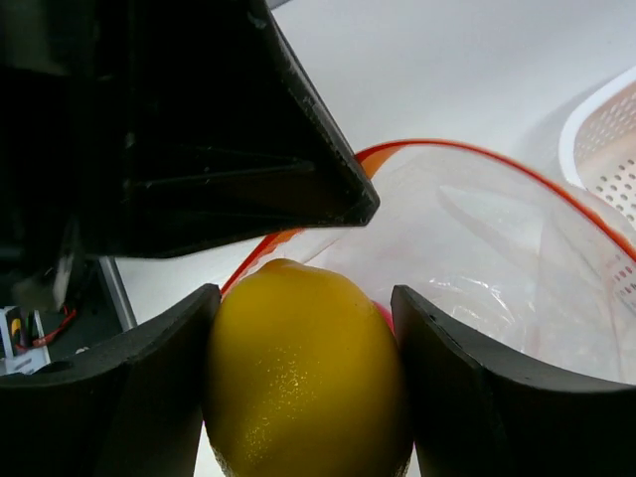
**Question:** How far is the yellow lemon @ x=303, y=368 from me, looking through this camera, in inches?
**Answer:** 4 inches

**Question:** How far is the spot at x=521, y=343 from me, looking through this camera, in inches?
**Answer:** 13 inches

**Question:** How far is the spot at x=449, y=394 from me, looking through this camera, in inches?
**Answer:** 3 inches

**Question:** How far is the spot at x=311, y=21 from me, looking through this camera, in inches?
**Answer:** 20 inches

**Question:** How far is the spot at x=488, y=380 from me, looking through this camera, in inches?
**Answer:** 3 inches

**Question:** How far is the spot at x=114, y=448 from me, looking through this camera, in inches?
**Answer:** 3 inches

